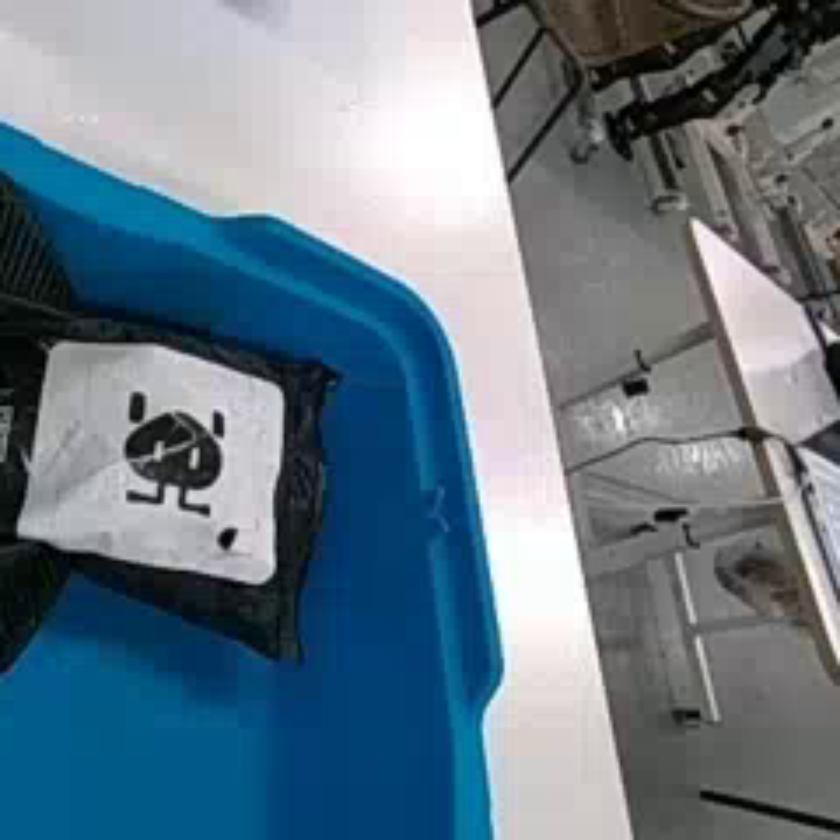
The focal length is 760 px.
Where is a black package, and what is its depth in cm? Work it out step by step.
Pixel: (103, 439)
Edge pixels: (52, 549), (104, 320)
Span in pixels = sqrt((104 - 52)**2 + (549 - 320)**2) = 235 px
True span ~ 5.3 cm
Depth = focal length * true span / span in pixels = 760 * 5.3 / 235 = 17.1 cm
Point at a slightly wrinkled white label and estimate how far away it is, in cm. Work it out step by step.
Pixel: (155, 460)
Edge pixels: (38, 436), (279, 479)
Span in pixels = sqrt((279 - 38)**2 + (479 - 436)**2) = 245 px
True span ~ 6.0 cm
Depth = focal length * true span / span in pixels = 760 * 6.0 / 245 = 18.6 cm
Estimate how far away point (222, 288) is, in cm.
20.7
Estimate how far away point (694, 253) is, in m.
0.979
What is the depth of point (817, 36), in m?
2.676
